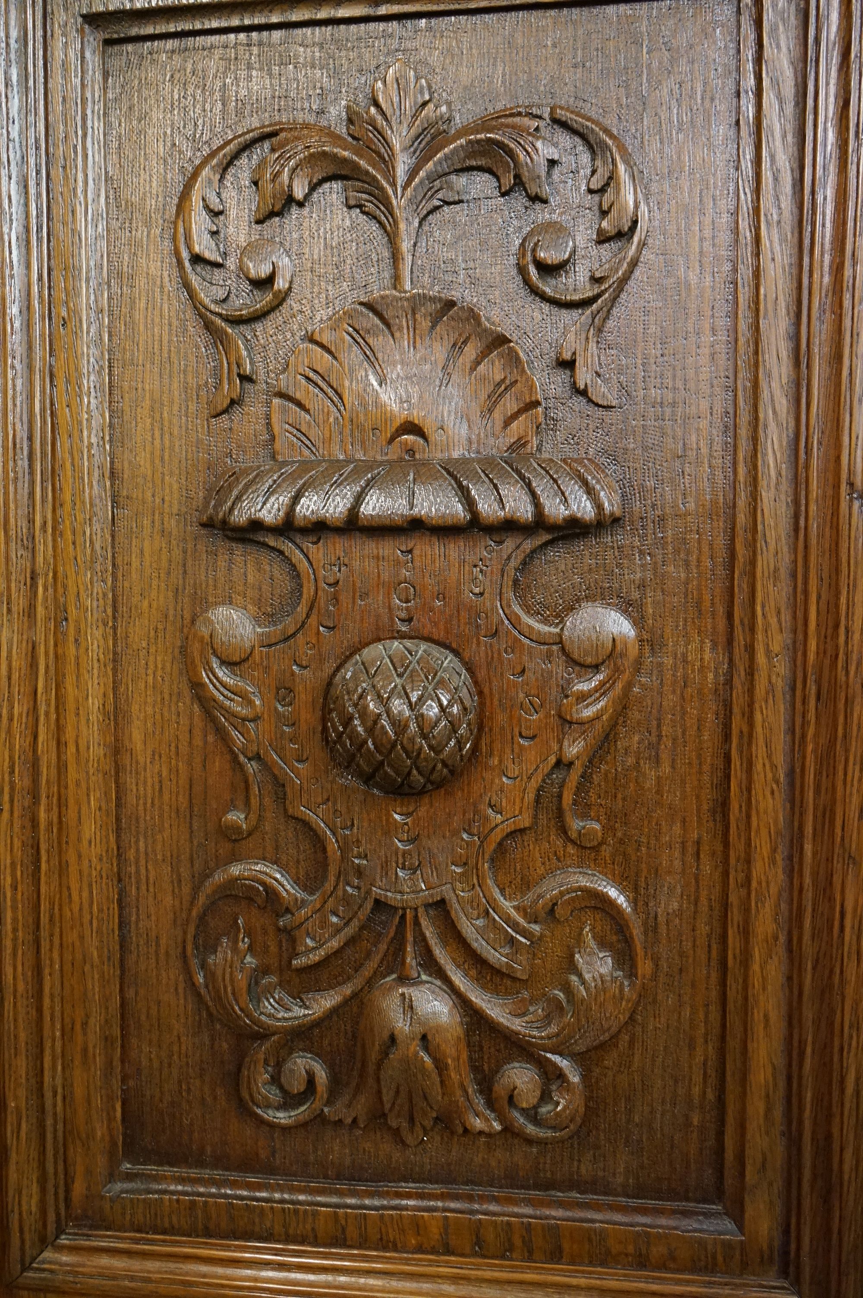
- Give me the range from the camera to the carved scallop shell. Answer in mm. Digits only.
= 541
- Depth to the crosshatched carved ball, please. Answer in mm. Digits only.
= 531
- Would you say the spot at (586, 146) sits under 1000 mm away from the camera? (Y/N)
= Y
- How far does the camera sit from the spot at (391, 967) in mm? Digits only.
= 554
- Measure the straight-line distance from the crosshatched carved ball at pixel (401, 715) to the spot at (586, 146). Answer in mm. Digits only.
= 235
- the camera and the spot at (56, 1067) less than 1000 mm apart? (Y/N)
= Y
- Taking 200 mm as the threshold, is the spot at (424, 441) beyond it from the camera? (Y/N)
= Y
